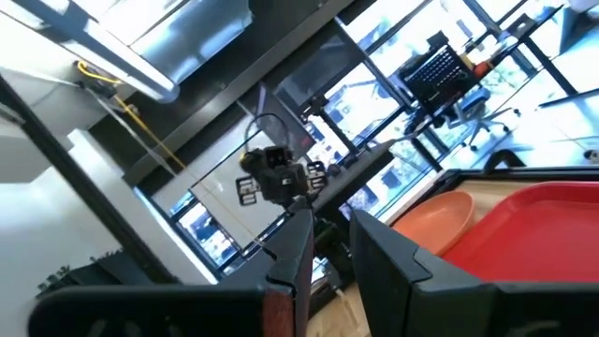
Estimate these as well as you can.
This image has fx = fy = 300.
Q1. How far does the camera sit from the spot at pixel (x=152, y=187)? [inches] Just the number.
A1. 122.7

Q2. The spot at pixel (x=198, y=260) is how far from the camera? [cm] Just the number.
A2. 311.1

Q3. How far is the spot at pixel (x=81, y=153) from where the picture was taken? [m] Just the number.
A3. 2.748

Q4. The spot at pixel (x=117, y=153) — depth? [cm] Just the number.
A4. 296.4

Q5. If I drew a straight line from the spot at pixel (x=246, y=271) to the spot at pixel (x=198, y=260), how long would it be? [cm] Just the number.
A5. 336.2

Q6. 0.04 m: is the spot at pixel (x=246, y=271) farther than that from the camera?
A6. yes

